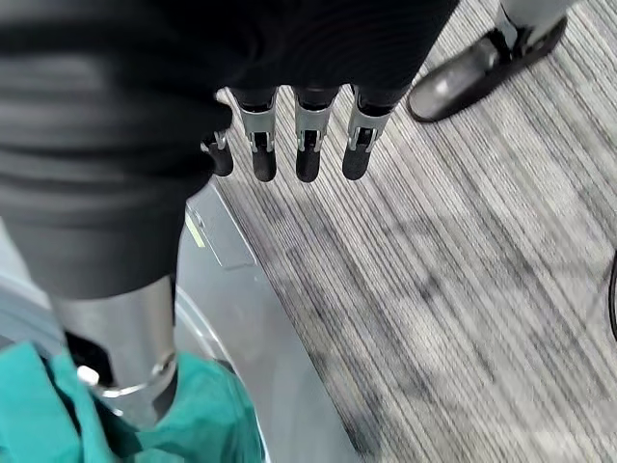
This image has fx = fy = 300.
The 3D distance between the spot at pixel x=472, y=204 and the spot at pixel x=362, y=41 comes to 39.1 cm.
In this image, the depth of the spot at pixel x=401, y=348 is roughly 40.8 cm.
Comparing how far the spot at pixel x=438, y=162 and the spot at pixel x=362, y=41 are from the camera, the farther is the spot at pixel x=438, y=162.
The depth of the spot at pixel x=412, y=199 is 41.1 cm.
Going straight from the spot at pixel x=412, y=199 to the spot at pixel x=324, y=169 covers 12.7 cm.
